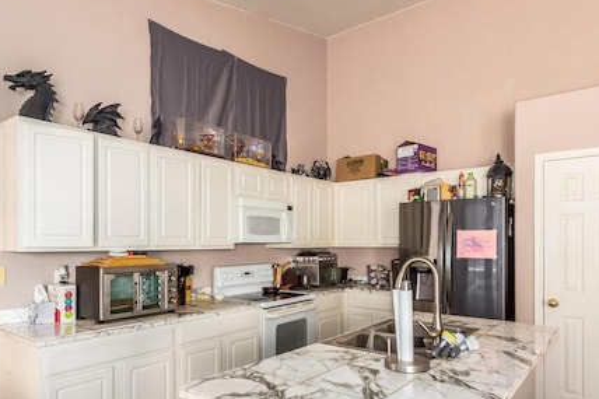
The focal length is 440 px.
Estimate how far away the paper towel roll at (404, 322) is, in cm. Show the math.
Endpoints: (404, 280), (407, 363)
Real size ≈ 31.5 cm
Size in the image = √((407 − 404)² + (363 − 280)²) = 83 px
Depth = focal length × real size / size in the image = 440 × 31.5 / 83 = 167.0 cm
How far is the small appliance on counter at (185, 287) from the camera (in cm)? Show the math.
Endpoints: (185, 263), (185, 305)
Real size ≈ 33.5 cm
Size in the image = 305 − 263 = 42 px
Depth = focal length × real size / size in the image = 440 × 33.5 / 42 = 351.0 cm
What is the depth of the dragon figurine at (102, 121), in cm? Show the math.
Endpoints: (81, 119), (124, 118)
Real size ≈ 29.1 cm
Size in the image = √((124 − 81)² + (119 − 118)²) = 43 px
Depth = focal length × real size / size in the image = 440 × 29.1 / 43 = 297.8 cm
